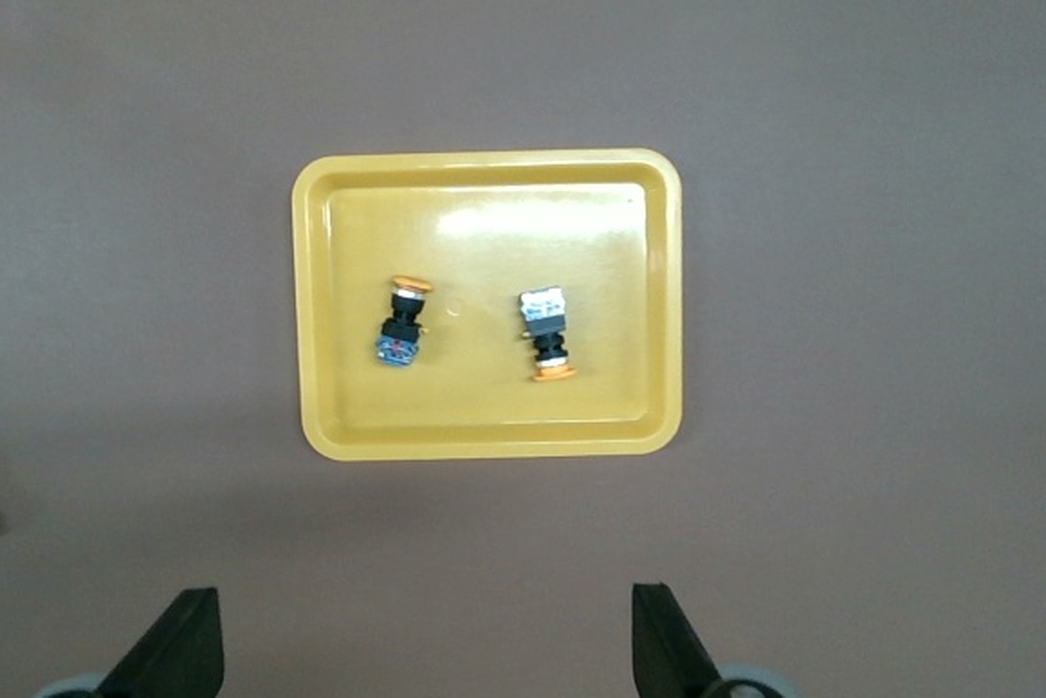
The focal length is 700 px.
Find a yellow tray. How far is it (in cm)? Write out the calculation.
Pixel: (491, 224)
Edges: (299, 309), (681, 300)
Span in pixels = √((681 − 299)² + (309 − 300)²) = 382 px
Physical span ≈ 33.2 cm
Distance from the camera = focal length × physical span ÷ span in pixels = 700 × 33.2 ÷ 382 = 60.8 cm
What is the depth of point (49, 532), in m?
0.652
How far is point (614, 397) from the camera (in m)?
0.636
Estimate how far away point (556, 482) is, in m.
0.642
